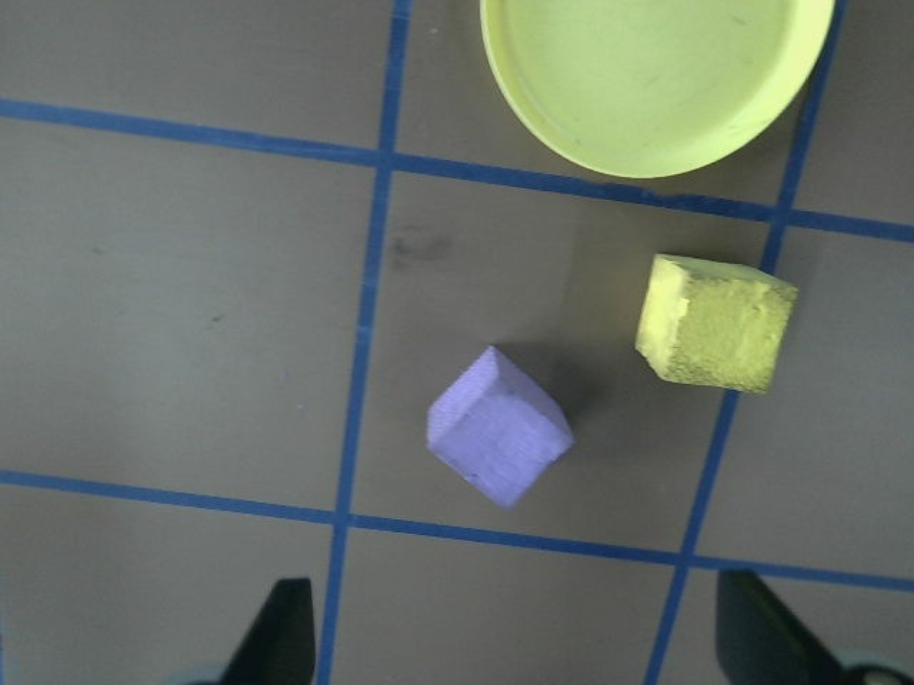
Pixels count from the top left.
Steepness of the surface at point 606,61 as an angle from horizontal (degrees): 2°
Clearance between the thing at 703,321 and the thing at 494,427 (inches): 2.2 inches
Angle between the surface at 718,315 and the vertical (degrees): 88°
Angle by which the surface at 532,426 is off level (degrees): 2°
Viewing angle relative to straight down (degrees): 16°
